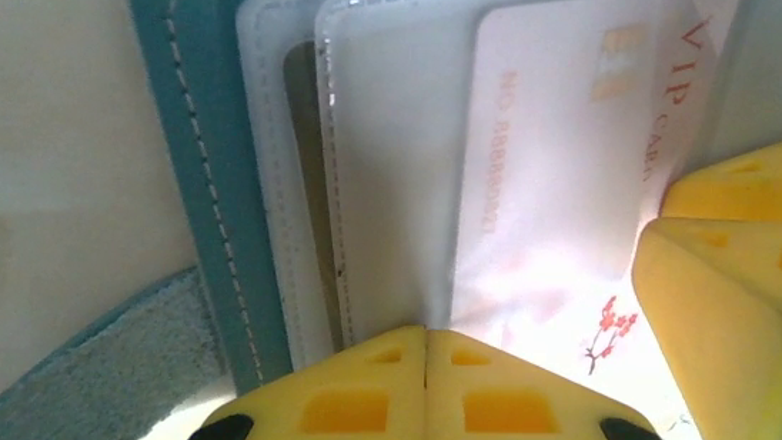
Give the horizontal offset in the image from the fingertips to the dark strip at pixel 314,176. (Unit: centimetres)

Close to 1.4cm to the left.

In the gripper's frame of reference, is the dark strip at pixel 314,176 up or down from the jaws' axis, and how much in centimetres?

The dark strip at pixel 314,176 is 3.9cm up.

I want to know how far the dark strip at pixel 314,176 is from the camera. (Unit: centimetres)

6.9cm or so.

